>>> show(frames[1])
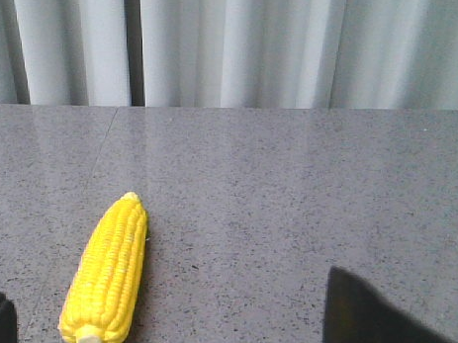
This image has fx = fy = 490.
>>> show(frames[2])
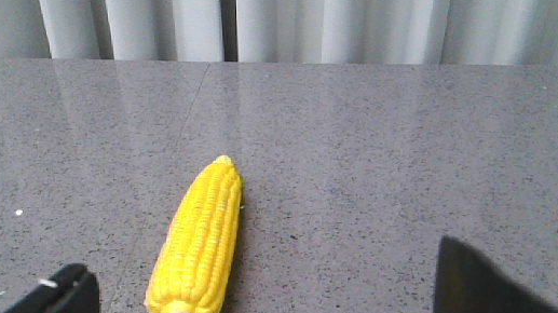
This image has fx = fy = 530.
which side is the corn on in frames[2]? Left.
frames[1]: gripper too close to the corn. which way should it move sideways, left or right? Right.
